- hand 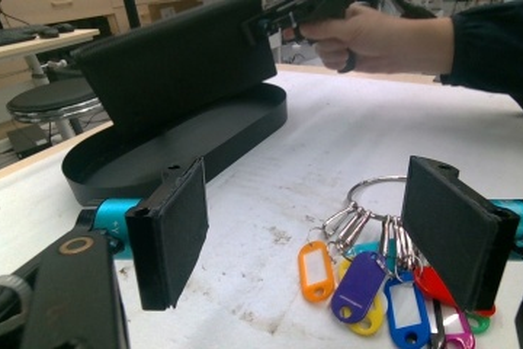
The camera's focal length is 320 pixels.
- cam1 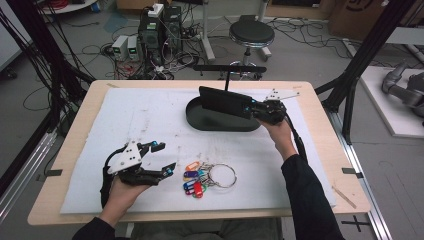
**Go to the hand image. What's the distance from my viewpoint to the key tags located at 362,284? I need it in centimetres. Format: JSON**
{"answer_cm": 18.9}

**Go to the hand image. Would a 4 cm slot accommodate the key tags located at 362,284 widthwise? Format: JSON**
{"answer": true}

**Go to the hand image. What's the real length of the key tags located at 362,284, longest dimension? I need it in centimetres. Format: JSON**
{"answer_cm": 4.7}

